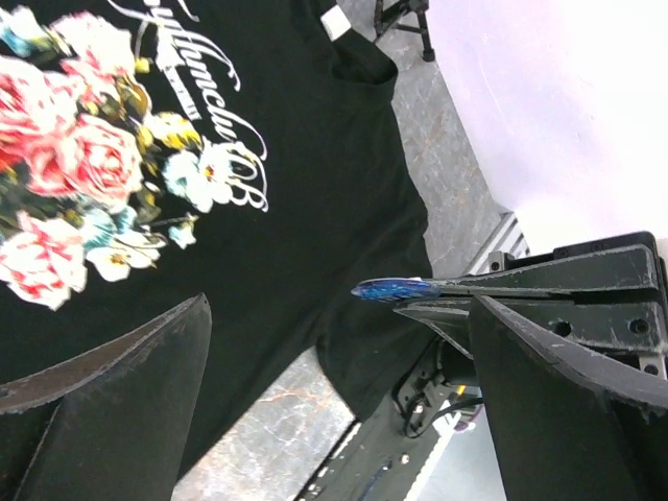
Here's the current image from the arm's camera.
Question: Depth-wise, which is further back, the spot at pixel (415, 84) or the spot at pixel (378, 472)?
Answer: spot at pixel (415, 84)

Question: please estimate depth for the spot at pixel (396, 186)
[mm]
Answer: 534

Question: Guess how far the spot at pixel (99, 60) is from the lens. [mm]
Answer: 327

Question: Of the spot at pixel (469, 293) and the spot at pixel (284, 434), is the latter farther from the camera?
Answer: Yep

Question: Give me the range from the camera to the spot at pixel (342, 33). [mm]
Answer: 491

